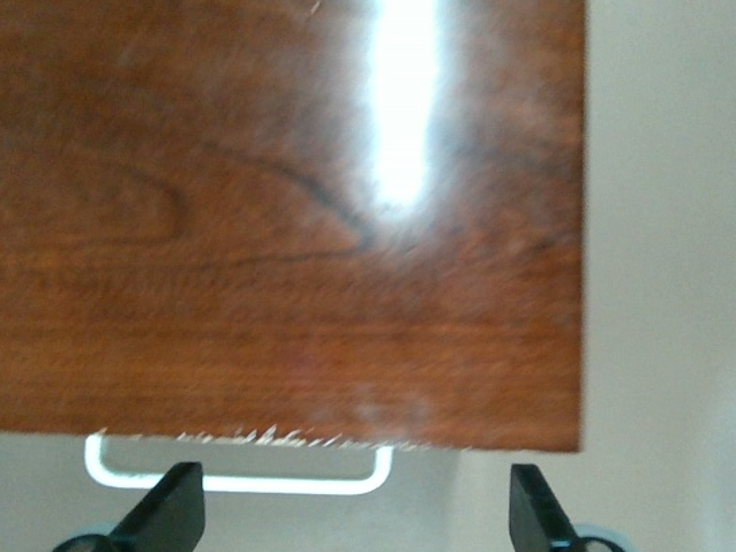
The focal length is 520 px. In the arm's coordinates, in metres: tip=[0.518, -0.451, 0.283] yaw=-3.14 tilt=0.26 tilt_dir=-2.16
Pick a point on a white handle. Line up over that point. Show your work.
White handle: pixel (105, 475)
Spot straight below the gripper: (342, 448)
Error right in the picture ≈ -0.182 m
Error up in the picture ≈ -0.049 m
Picture right, in the arm's axes = (cos(yaw), sin(yaw)) = (cos(-3.14), sin(-3.14)) = (-1.000, -0.002)
Picture up, in the arm's axes = (-sin(yaw), cos(yaw)) = (0.002, -1.000)
Move = error right * picture right + error up * picture up = -0.182 * (-1.000, -0.002) + (-0.049) * (0.002, -1.000) = (0.182, 0.049) m
Target = tip + move = (0.518, -0.451) + (0.182, 0.049) = (0.700, -0.402) m
Length of the move = sqrt(0.182^2 + 0.049^2) = 0.188 m
Lined up to begin with (within 0.02 m)? 0.188 >= 0.02, so no
